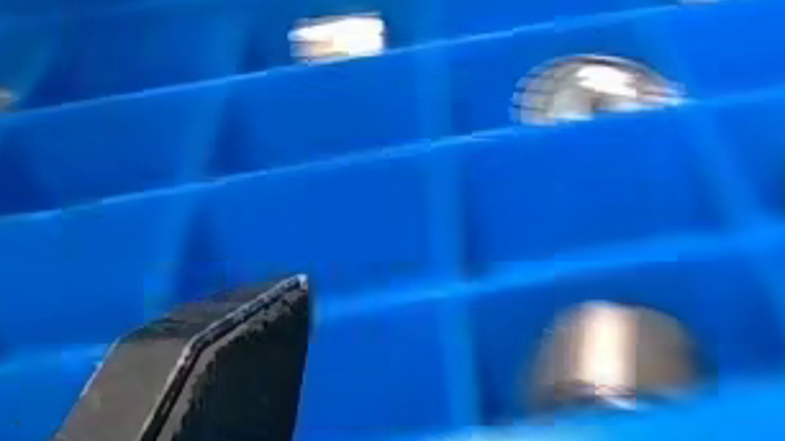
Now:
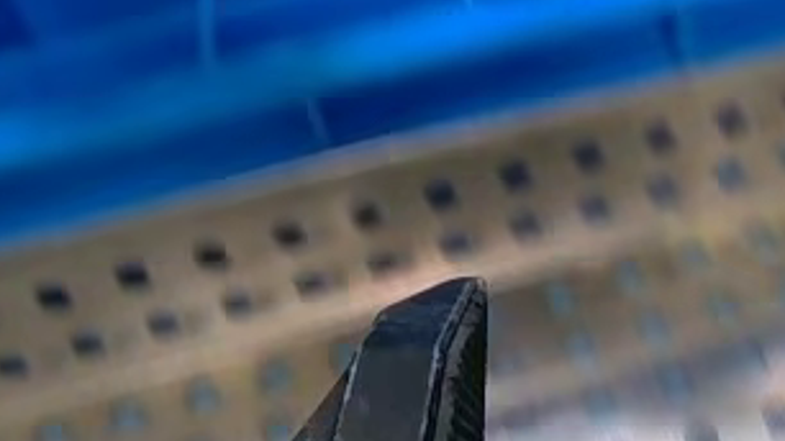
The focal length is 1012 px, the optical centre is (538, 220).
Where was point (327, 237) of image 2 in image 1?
out of view
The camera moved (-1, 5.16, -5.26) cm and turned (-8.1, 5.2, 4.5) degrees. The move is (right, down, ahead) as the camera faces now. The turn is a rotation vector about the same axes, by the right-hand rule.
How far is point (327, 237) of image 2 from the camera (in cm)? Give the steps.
Match in image 1: out of view, so can't triangulate
Depth ≈ 19.2 cm
